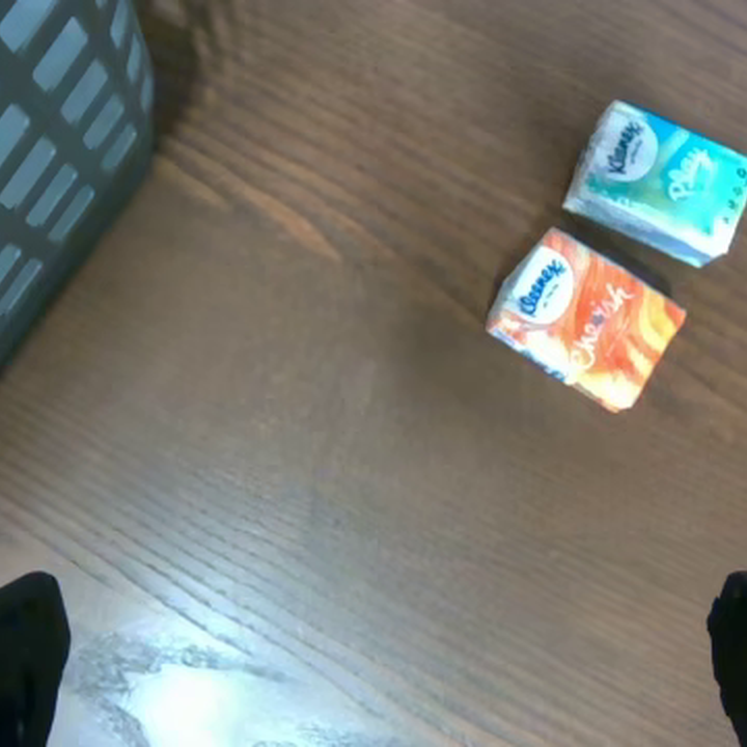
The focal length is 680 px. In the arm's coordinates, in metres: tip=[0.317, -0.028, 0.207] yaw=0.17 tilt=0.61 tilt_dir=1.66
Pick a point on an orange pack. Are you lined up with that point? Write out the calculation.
Orange pack: pixel (577, 314)
Spot straight below the gripper: (353, 521)
Offset right in the image ≈ 0.097 m
Offset up in the image ≈ 0.092 m
Image right, in the arm's axes = (cos(yaw), sin(yaw)) = (cos(0.17), sin(0.17)) = (0.986, 0.169)
Image up, in the arm's axes = (-sin(yaw), cos(yaw)) = (-0.169, 0.986)
Move = offset right × image right + offset up × image up = 0.097 × (0.986, 0.169) + 0.092 × (-0.169, 0.986) = (0.080, 0.107) m
Goal = tip + move = (0.317, -0.028) + (0.080, 0.107) = (0.397, 0.079) m
Length of the move = √(0.080² + 0.107²) = 0.134 m
Lined up (within 0.02 m)? 0.134 ≥ 0.02, so no
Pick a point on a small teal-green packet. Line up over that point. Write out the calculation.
Small teal-green packet: pixel (660, 185)
Spot straight below the gripper: (353, 521)
Offset right in the image ≈ 0.137 m
Offset up in the image ≈ 0.152 m
Image right, in the arm's axes = (cos(yaw), sin(yaw)) = (cos(0.17), sin(0.17)) = (0.986, 0.169)
Image up, in the arm's axes = (-sin(yaw), cos(yaw)) = (-0.169, 0.986)
Move = offset right × image right + offset up × image up = 0.137 × (0.986, 0.169) + 0.152 × (-0.169, 0.986) = (0.109, 0.173) m
Goal = tip + move = (0.317, -0.028) + (0.109, 0.173) = (0.426, 0.145) m
Length of the move = √(0.109² + 0.173²) = 0.204 m
Lined up to begin with (within 0.02 m)? 0.204 ≥ 0.02, so no
